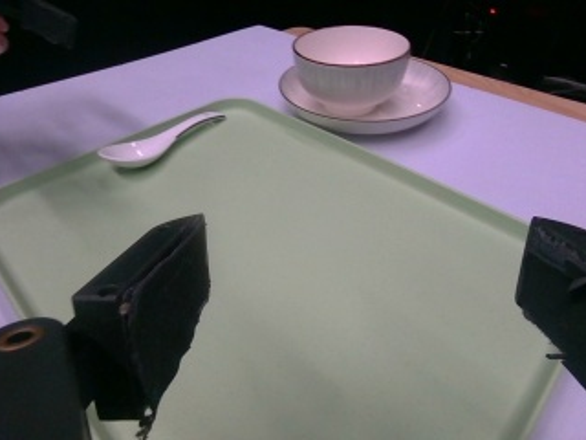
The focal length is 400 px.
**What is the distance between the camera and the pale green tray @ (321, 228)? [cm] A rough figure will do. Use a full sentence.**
Relative to the camera, the pale green tray @ (321, 228) sits at a depth of 29 cm.

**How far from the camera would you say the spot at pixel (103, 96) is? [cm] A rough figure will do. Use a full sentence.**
From the viewpoint of this photo, the spot at pixel (103, 96) is 48 cm away.

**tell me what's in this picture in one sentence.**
a black gripper is held over a pale green tray with a white spoon at its edge, and a white bowl on a saucer sits behind it on a light purple-looking table.

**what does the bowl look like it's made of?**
it looks like it's made of glazed ceramic or porcelain.

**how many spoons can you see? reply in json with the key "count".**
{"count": 1}

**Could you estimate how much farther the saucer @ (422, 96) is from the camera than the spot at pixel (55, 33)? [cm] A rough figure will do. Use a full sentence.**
The extra depth of the saucer @ (422, 96) over the spot at pixel (55, 33) is 8 cm.

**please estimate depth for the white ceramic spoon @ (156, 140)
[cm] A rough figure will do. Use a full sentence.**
From where the picture was taken, the white ceramic spoon @ (156, 140) is about 37 cm away.

